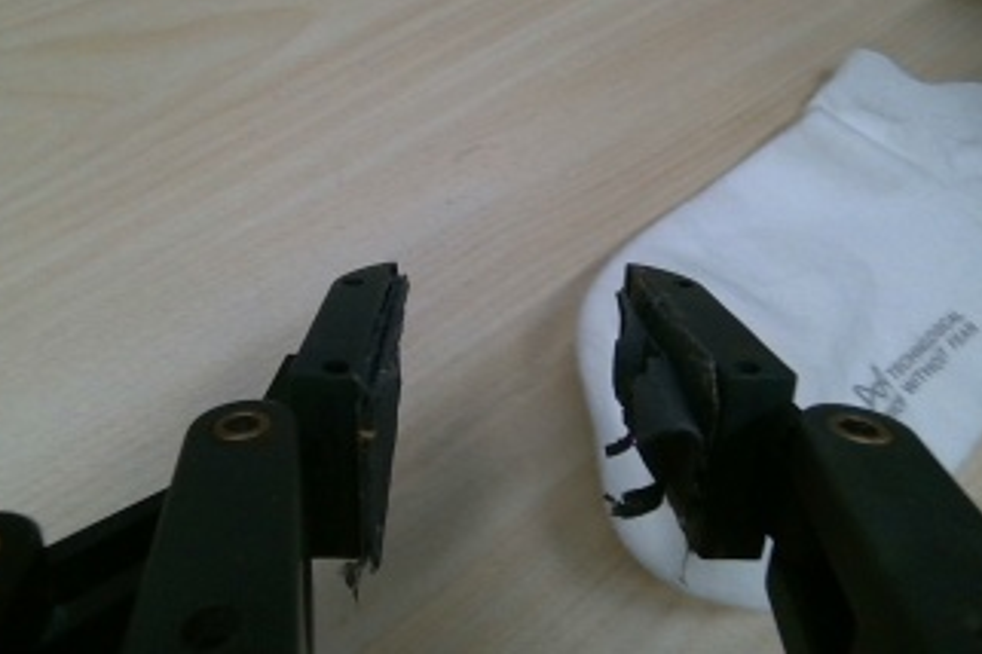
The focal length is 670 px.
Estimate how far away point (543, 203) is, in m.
0.16
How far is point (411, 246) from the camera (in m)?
0.15
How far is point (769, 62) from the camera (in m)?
0.20
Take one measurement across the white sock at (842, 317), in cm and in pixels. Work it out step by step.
Real size ≈ 8.1 cm
Edges: (725, 178), (961, 458)
Size in the image = √((961 − 725)² + (458 − 178)²) = 366 px
